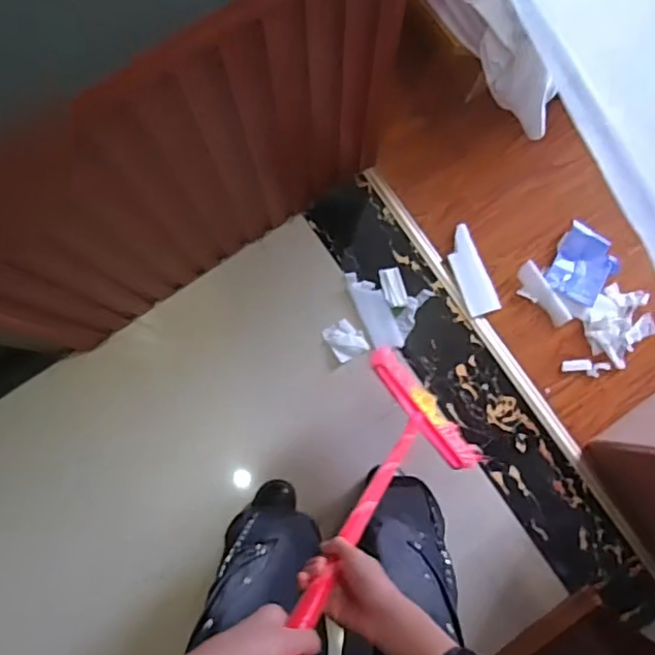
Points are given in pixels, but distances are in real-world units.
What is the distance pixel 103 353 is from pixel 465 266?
0.955 meters

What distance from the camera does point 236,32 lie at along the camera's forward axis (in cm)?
73.8

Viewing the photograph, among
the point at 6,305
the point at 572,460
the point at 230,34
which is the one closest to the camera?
the point at 230,34

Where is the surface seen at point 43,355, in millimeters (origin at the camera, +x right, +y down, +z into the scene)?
(-695, 70, 1447)

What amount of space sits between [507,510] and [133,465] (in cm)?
100.1

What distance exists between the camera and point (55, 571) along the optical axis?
1640 millimetres

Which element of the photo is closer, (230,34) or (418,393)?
(230,34)

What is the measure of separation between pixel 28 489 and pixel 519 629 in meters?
1.293

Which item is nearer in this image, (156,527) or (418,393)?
(418,393)

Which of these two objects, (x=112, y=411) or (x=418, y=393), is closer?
(x=418, y=393)

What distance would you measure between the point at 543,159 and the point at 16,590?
5.961 feet

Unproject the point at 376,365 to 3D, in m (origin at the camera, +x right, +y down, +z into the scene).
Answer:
(0.108, 0.083, 1.299)

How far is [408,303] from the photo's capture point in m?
1.480

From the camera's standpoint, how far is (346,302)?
149.5 cm

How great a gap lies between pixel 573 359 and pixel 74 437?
1.326 meters

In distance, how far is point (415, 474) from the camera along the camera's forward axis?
1348 mm

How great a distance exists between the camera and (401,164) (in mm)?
1591

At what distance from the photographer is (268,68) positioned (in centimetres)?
85.6

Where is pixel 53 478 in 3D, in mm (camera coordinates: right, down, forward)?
(-747, 412, 1607)

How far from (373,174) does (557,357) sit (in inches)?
26.19

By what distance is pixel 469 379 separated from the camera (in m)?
1.470

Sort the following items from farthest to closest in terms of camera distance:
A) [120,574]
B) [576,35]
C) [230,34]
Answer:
[120,574], [230,34], [576,35]

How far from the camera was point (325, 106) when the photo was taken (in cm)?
107.3
